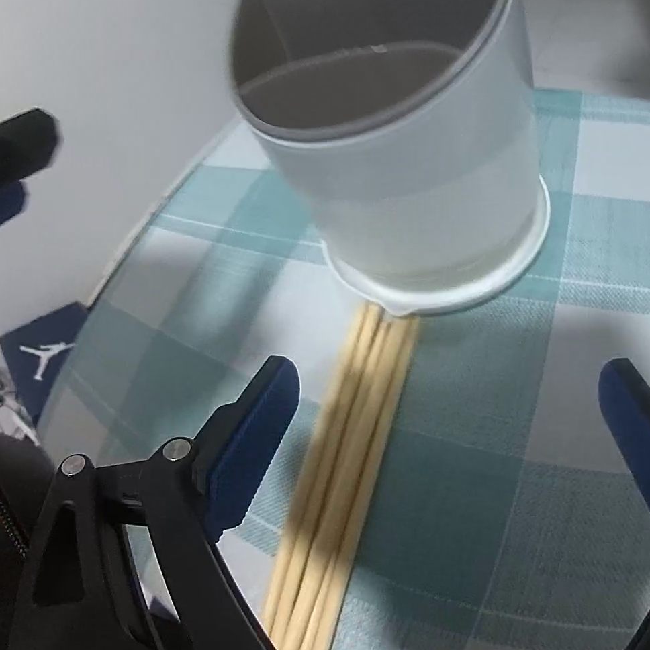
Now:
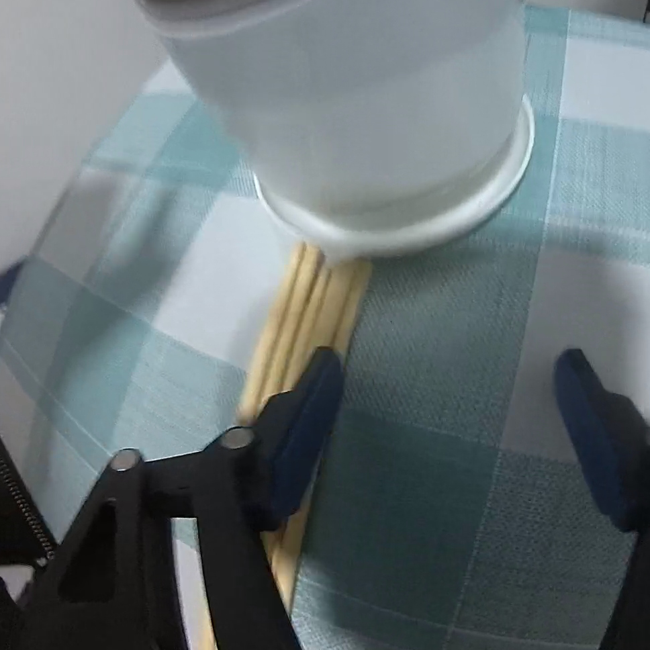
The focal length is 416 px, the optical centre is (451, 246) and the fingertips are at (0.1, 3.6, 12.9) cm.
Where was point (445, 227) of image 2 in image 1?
[480, 288]
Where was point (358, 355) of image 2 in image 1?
[411, 390]
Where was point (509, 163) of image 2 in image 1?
[531, 235]
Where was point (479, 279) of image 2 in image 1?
[507, 328]
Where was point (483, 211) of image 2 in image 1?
[511, 275]
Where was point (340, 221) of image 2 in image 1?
[395, 286]
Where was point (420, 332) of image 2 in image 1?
[460, 370]
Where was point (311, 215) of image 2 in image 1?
[372, 280]
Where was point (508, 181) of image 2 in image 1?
[531, 249]
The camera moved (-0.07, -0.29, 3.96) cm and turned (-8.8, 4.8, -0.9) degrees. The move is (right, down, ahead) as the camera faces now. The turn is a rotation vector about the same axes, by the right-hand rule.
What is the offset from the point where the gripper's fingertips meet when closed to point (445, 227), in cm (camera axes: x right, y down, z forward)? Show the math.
In image 1: (480, 288)
Lens distortion: small
Corrected for the turn = (480, 288) rotated by (8.8, -4.8, 0.9) degrees = (445, 224)
Disparity in y = 224 - 227 = -3 px, too small to triangulate
Depth ≈ 13.7 cm
Right of the camera = (x - centre x) * depth / focal length = (445 - 451) * 13.7 / 416 = -0.2 cm
Down from the camera = (y - centre y) * depth / focal length = (227 - 246) * 13.7 / 416 = -0.6 cm
From the fingertips = (right, down, depth) - fingertips = (-0.2, -0.6, 13.7) - (0.1, 3.6, 12.9) = (-0.3, -4.2, 0.8) cm
Between the fingers? no
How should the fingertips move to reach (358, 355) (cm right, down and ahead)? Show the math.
In image 1: (411, 390)
Lens distortion: small
Corrected for the turn = (411, 390) rotated by (8.8, -4.8, 0.9) degrees = (376, 322)
Disparity in y = 322 - 355 = -33 px
Pixels from centre = 322 - 246 = 76 px
Depth = (focal length * move down - pixels from centre * move ahead) / disparity = (416 * (-0.29) - 76 * 3.96) / (-33) = (-120.64 - 300.96) / (-33) = -421.6 / (-33) = 12.8 cm
Right of the camera ≈ -3.0 cm
Down from the camera ≈ 3.5 cm
From the fingertips = (right, down, depth) - fingertips = (-3.0, 3.5, 12.8) - (0.1, 3.6, 12.9) = (-3.1, -0.1, -0.1) cm
Between the fingers? maybe
